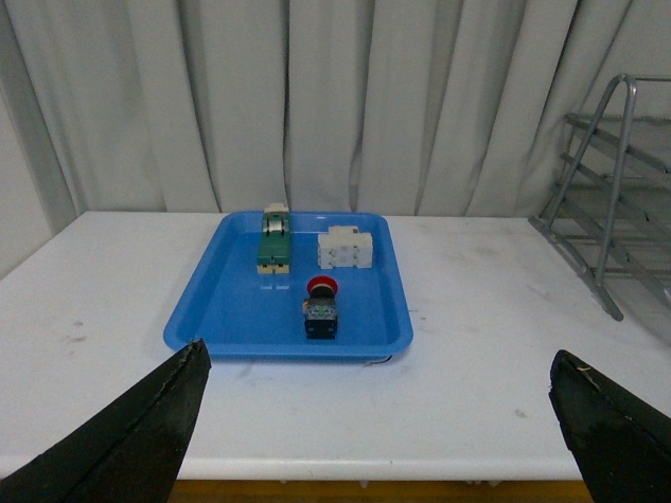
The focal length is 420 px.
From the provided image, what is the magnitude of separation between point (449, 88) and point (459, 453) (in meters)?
0.50

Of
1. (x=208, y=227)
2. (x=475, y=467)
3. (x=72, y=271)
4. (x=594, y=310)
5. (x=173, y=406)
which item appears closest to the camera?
(x=173, y=406)

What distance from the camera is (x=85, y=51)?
0.62m

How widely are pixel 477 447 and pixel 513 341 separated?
0.16 meters

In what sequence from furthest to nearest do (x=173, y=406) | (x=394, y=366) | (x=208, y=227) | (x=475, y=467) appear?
(x=208, y=227)
(x=394, y=366)
(x=475, y=467)
(x=173, y=406)

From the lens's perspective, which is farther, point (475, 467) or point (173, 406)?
point (475, 467)

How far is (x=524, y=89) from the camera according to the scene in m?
0.63

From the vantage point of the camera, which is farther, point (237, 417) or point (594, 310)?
point (594, 310)

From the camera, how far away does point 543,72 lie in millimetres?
614

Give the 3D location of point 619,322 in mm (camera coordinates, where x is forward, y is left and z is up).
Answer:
(515, -350, -87)

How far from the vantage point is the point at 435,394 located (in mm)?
420

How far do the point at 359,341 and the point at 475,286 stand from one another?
0.654ft

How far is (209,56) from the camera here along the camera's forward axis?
24.09 inches

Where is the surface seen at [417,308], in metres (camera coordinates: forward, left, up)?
(0.540, -0.104, -0.073)

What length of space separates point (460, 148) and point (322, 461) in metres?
0.53

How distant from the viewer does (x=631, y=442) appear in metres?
0.07

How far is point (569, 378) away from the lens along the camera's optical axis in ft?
0.30

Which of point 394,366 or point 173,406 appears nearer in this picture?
point 173,406

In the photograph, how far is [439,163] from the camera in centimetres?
69.9

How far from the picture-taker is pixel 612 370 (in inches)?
17.67

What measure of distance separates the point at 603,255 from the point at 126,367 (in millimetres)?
592

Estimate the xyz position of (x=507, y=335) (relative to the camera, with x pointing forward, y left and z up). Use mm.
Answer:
(495, -202, -99)

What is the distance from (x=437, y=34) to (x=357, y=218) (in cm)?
29.1
